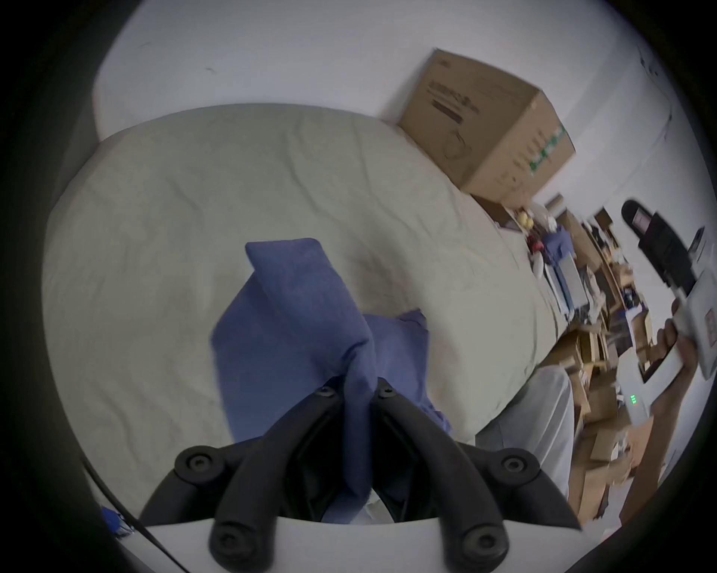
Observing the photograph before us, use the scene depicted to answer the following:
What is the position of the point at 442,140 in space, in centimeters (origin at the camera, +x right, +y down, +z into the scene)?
(33.0, -58.2, 66.8)

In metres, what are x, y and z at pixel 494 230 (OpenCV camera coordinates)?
(0.447, -0.186, 0.589)

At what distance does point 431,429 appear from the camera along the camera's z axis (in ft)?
0.202

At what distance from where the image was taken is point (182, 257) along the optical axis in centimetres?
23.0

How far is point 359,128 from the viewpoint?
64.8 centimetres

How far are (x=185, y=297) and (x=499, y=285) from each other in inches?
23.81

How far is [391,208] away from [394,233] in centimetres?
7.6

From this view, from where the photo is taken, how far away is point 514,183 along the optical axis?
64.5 cm

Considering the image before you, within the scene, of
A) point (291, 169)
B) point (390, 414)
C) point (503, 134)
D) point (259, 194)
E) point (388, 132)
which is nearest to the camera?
point (390, 414)

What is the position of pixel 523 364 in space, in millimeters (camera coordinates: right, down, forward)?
(360, 170, 351)

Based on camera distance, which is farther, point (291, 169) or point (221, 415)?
point (291, 169)

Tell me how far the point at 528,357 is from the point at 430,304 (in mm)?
304

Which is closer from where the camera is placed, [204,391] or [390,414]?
[390,414]

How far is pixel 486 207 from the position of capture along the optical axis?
66.4cm

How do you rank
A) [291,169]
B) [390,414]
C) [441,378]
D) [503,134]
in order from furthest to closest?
[503,134], [291,169], [441,378], [390,414]

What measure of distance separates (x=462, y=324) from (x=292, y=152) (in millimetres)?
524

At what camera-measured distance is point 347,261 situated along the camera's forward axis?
32.0 centimetres

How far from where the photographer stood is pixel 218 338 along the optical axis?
20.4 centimetres

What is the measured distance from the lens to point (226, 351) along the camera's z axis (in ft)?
0.652

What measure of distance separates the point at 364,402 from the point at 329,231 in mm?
294

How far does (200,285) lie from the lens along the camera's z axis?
22.6 centimetres

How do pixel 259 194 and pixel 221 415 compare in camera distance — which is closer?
pixel 221 415

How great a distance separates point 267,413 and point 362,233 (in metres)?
0.302
